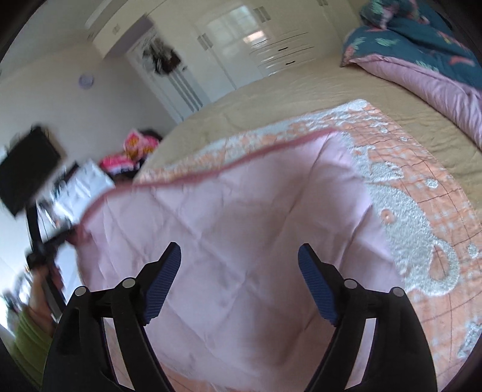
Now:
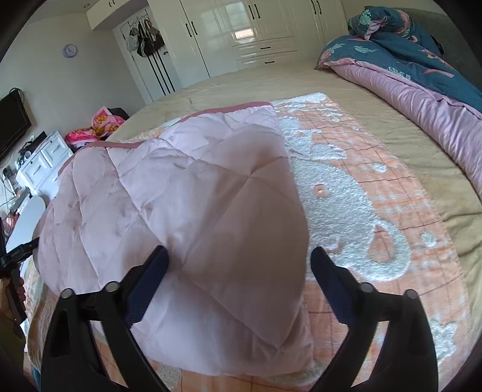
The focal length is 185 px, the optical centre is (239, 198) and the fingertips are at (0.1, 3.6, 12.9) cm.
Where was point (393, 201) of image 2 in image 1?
[446, 218]
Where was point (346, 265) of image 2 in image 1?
[413, 286]
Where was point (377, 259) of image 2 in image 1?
[436, 277]
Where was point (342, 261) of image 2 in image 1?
[410, 283]
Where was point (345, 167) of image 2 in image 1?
[404, 187]
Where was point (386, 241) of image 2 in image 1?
[442, 260]
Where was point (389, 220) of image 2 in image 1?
[443, 238]
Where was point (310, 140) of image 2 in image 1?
[367, 159]
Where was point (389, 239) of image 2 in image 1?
[444, 257]
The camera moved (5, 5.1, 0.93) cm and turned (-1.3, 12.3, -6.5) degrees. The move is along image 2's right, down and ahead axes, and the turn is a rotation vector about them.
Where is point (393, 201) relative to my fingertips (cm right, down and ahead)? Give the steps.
In image 1: (446, 218)
Lens distortion: too large to triangulate
Depth ~ 17.6 cm
Right of the camera ~ 19.7 cm
Down from the camera ~ 0.4 cm
From the fingertips = (right, down, depth) - fingertips = (19.7, 0.4, 17.6) - (0.1, 3.6, 12.9) = (19.6, -3.2, 4.7) cm
Between the fingers? no
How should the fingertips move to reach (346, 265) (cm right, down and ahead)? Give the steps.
In image 1: (413, 286)
Lens distortion: too large to triangulate
Depth ~ 15.0 cm
Right of the camera ~ 10.4 cm
Down from the camera ~ 6.6 cm
From the fingertips = (right, down, depth) - fingertips = (10.4, 6.6, 15.0) - (0.1, 3.6, 12.9) = (10.3, 3.0, 2.1) cm
Between the fingers? no
